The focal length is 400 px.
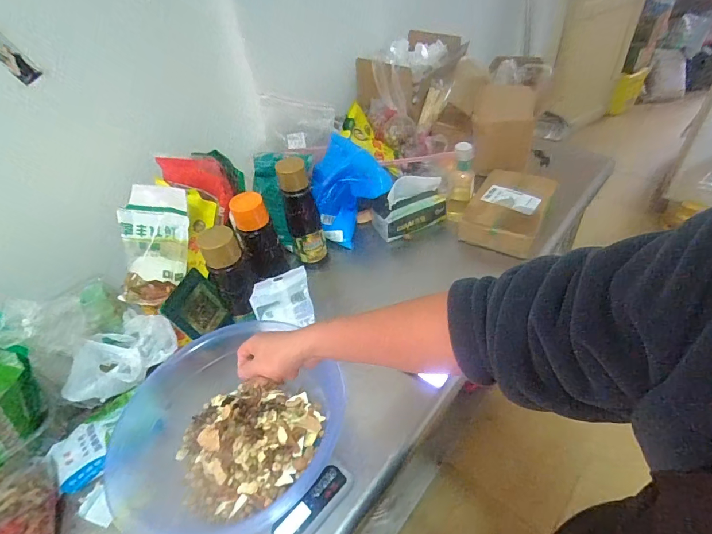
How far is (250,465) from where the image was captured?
0.56 metres

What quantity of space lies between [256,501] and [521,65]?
0.96 metres

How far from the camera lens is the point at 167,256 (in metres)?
0.81

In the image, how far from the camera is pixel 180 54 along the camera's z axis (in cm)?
95.0

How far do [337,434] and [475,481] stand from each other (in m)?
0.77

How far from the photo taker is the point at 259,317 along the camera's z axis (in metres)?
0.71

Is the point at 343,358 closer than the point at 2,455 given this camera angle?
Yes

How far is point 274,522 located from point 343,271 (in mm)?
514

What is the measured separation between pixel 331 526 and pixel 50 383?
19.72 inches

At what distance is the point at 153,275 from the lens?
82.5 cm

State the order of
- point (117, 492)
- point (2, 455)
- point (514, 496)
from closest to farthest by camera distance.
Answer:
point (117, 492) < point (2, 455) < point (514, 496)

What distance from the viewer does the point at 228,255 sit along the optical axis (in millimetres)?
654

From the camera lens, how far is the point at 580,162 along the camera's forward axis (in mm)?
941

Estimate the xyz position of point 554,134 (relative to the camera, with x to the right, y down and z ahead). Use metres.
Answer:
(0.720, -0.478, 1.403)

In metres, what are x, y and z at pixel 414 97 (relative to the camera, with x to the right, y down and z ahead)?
(0.159, -0.454, 1.072)

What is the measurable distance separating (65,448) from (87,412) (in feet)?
0.22

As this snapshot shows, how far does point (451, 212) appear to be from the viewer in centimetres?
93.6

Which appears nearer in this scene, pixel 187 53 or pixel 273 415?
pixel 273 415

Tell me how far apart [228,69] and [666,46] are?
63.75 inches

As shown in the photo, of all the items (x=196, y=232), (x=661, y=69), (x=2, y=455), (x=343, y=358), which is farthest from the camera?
(x=661, y=69)

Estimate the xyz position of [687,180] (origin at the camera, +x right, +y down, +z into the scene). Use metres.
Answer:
(1.141, -0.298, 1.301)

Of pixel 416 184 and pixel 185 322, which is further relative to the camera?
pixel 416 184

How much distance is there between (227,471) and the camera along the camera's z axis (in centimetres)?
56.0
